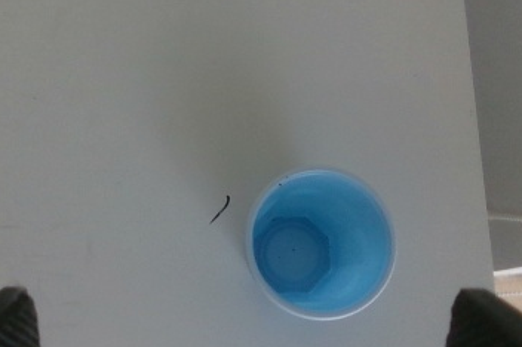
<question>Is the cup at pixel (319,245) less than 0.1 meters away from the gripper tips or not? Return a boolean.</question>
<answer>False</answer>
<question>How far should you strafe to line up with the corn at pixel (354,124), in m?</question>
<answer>No corn visible</answer>
